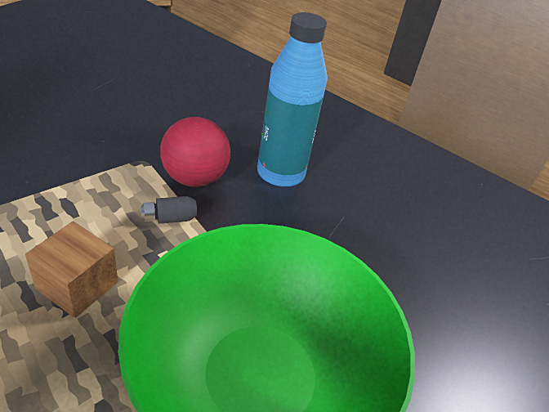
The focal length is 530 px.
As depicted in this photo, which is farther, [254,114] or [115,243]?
[254,114]

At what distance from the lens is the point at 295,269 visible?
1.370 ft

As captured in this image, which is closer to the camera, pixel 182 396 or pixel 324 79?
pixel 182 396

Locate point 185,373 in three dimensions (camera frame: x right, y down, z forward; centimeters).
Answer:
(-6.2, 11.8, 36.9)

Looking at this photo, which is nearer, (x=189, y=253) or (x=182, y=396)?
(x=182, y=396)

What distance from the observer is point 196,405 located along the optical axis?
1.166ft

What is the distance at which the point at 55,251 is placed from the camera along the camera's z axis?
0.385 metres

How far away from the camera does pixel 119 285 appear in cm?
42.4

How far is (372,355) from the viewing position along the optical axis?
0.374m

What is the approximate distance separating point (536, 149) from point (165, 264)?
1.442 m

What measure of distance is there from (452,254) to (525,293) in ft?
0.234

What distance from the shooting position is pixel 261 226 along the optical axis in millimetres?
407

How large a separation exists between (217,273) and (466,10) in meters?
1.330

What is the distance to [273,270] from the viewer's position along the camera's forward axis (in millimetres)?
419

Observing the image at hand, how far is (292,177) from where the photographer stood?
1.744ft

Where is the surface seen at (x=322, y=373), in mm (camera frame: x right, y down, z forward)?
(35, 123, 386)

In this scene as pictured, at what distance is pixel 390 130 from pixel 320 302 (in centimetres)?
29.9

